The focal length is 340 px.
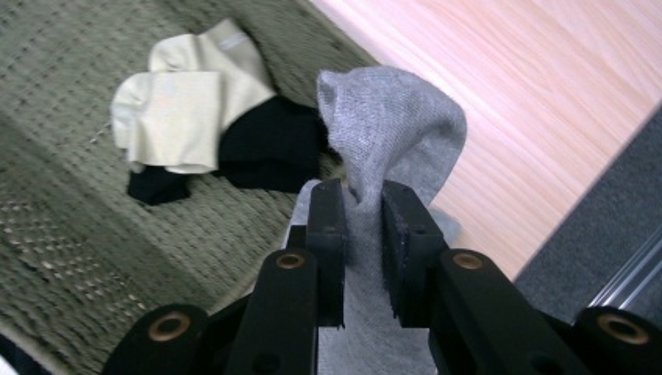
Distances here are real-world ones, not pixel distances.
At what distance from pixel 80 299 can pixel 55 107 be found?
177mm

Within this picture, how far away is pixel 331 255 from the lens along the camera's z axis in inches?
2.87

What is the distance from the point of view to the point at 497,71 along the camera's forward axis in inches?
12.29

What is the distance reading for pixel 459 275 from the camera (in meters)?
0.064

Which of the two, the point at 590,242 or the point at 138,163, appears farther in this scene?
the point at 590,242

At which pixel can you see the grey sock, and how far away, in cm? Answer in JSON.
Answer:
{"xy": [389, 125], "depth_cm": 8.6}

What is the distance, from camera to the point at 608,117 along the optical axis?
31.4 centimetres

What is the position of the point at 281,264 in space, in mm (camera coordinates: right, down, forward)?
(-10, 15, 68)

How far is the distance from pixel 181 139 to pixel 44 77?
0.156 meters

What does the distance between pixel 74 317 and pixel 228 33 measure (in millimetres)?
247

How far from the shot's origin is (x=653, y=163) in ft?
3.064

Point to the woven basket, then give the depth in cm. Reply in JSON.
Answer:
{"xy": [71, 257], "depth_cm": 28.2}

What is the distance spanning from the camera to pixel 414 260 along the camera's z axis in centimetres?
7.3

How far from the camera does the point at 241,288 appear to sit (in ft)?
1.018

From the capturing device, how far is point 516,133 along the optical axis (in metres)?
0.313

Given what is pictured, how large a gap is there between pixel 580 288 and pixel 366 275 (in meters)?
1.134

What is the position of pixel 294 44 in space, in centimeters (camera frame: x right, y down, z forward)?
(-2.8, -10.9, 25.9)

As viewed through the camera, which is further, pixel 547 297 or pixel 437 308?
pixel 547 297
